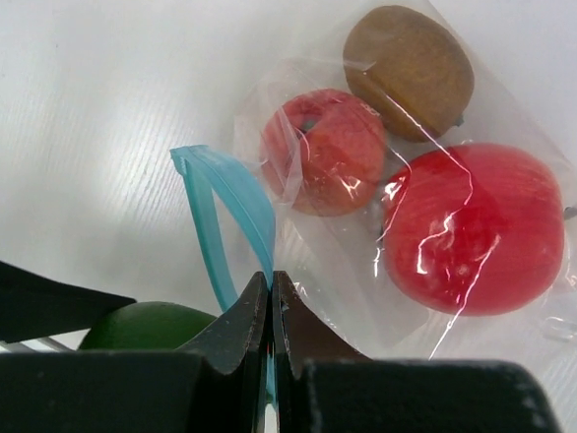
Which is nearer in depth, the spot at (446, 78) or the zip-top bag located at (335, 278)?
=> It's the spot at (446, 78).
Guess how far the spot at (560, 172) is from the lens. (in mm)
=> Maybe 212 millimetres.
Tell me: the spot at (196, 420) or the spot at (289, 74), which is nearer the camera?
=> The spot at (196, 420) is nearer.
